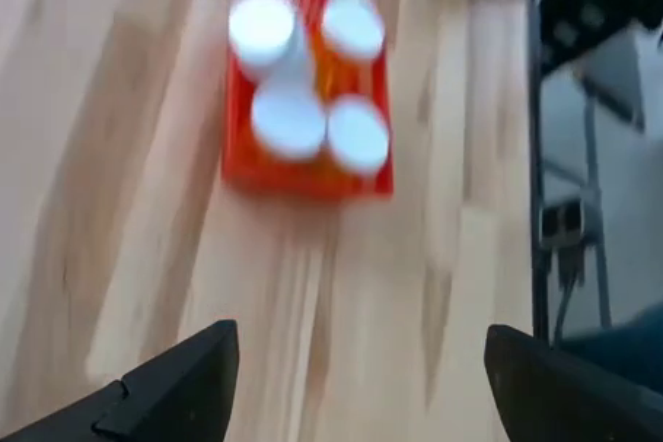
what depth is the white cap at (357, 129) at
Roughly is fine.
30 cm.
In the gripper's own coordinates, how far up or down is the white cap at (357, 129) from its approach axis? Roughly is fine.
Up: 4 cm.
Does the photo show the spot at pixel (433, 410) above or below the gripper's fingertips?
Below.
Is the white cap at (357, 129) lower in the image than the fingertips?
No.
